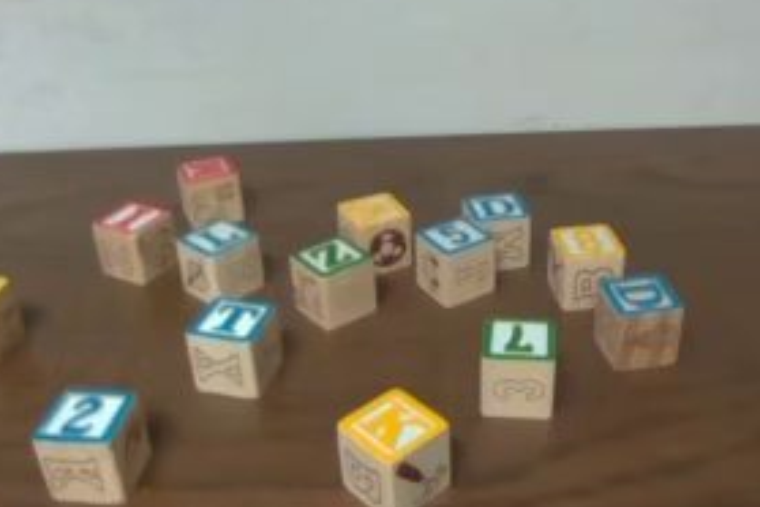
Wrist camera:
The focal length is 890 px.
Would the plain-sided cube at (x=396, y=478) make it through a 2 centimetres-wide passage? Answer: nope
